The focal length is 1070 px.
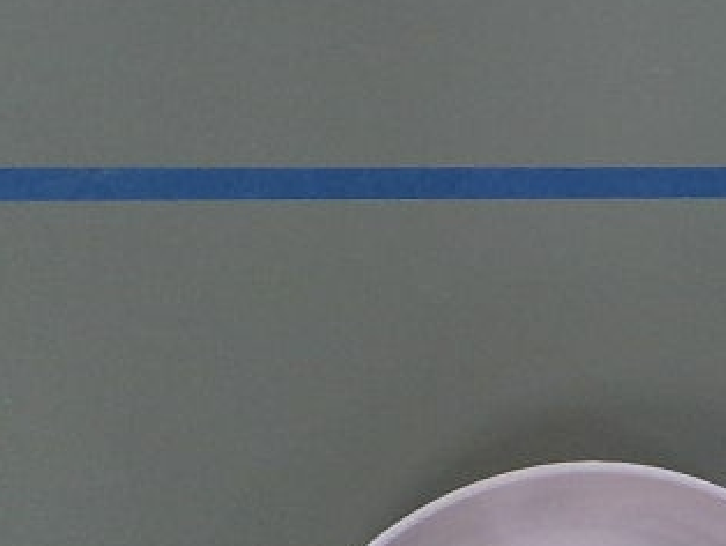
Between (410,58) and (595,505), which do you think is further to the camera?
(410,58)

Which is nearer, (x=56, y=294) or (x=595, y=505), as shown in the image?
(x=595, y=505)

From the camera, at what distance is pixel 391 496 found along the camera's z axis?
333mm

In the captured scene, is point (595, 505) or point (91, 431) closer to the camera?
point (595, 505)

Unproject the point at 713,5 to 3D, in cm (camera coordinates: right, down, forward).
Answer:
(11.5, -8.8, 33.9)

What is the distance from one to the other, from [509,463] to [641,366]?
5.1 centimetres

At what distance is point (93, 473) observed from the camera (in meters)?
0.336

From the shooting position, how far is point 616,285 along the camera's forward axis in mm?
334

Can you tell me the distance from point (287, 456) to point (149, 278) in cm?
6.9

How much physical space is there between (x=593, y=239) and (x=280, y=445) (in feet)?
0.377

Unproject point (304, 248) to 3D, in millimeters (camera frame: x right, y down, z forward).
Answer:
(-18, -8, 338)

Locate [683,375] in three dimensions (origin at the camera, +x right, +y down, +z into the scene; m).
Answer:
(0.101, 0.033, 0.332)

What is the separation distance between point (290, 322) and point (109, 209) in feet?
0.213

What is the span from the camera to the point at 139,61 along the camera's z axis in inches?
13.53

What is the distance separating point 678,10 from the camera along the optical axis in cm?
33.9

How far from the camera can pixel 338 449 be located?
0.334 metres

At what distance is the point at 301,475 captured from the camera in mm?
334

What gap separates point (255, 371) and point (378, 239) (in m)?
0.054

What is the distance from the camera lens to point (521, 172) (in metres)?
0.338

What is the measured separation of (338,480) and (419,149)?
4.11 inches

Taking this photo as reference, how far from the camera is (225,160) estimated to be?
1.118ft
